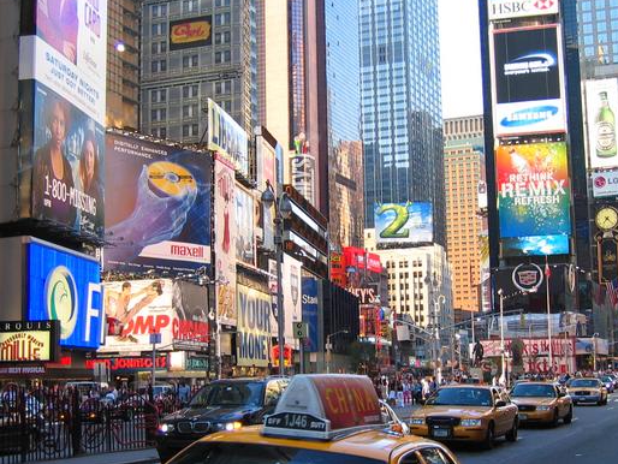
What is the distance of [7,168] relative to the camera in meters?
44.5

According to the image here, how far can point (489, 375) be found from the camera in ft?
242

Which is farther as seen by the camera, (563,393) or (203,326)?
(203,326)

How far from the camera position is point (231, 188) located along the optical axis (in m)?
74.3

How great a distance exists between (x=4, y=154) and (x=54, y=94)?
442 centimetres

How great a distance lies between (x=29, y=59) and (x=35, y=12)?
2.59 meters

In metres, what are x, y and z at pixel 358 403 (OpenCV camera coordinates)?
(0.39, 1.33, 6.32)

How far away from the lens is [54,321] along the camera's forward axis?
39.1m

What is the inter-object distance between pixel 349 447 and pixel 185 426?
1098 centimetres

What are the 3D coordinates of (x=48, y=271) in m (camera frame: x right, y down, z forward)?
(-14.37, 2.19, 45.97)

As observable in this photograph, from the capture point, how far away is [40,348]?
39984mm

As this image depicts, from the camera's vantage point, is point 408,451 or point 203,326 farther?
point 203,326

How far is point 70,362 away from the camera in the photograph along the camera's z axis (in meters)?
49.6

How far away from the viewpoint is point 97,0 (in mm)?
51175

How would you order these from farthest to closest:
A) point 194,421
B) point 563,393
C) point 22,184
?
point 22,184, point 563,393, point 194,421

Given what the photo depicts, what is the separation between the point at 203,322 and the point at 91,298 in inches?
738

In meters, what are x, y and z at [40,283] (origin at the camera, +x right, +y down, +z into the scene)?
(-14.63, 2.81, 45.33)

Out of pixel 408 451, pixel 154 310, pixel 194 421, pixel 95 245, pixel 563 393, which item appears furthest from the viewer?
pixel 154 310

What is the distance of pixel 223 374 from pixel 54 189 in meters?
29.4

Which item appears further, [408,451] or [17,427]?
[17,427]

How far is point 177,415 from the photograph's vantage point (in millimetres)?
15931

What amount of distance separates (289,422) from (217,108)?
7281 cm

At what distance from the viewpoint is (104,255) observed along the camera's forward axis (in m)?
65.4
